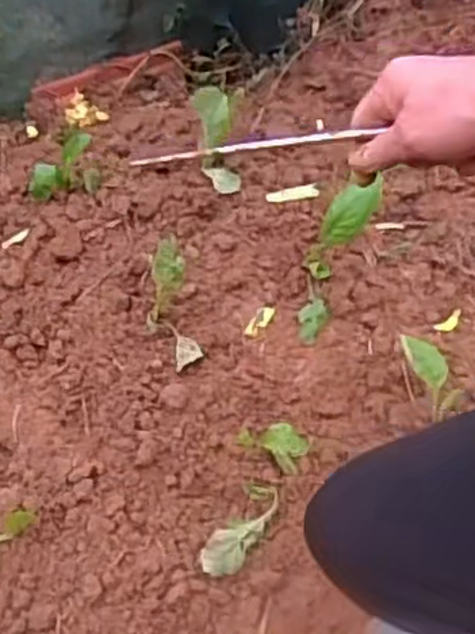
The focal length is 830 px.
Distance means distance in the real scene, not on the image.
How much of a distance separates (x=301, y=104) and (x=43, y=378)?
0.897 meters

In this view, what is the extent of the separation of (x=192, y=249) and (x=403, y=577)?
878 mm

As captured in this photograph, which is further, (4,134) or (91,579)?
(4,134)

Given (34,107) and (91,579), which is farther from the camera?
(34,107)

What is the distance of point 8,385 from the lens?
1.191 meters

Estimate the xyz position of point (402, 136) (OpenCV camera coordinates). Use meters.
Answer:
(0.092, -0.102, 0.489)

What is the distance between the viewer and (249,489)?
1.105 m

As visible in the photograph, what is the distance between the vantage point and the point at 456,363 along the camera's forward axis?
4.427 ft

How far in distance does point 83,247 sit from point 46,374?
0.242m

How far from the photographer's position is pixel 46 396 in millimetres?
1176

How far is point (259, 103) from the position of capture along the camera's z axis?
5.862 ft

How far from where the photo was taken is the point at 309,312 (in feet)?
4.269

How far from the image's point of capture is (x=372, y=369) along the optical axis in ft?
4.120

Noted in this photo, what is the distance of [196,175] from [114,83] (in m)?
0.523

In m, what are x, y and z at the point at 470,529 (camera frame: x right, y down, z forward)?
(0.143, 0.132, 0.528)

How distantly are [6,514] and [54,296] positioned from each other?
1.201ft

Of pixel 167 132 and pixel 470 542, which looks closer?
pixel 470 542

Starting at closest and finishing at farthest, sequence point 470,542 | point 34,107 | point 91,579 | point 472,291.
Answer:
point 470,542, point 91,579, point 472,291, point 34,107

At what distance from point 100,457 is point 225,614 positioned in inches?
10.27

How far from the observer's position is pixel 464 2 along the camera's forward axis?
72.17 inches

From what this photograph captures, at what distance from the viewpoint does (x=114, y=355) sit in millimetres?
1202

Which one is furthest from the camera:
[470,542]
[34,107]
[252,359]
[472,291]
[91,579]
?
[34,107]

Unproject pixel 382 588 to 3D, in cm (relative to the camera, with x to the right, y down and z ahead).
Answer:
(9.5, 18.0, 55.4)
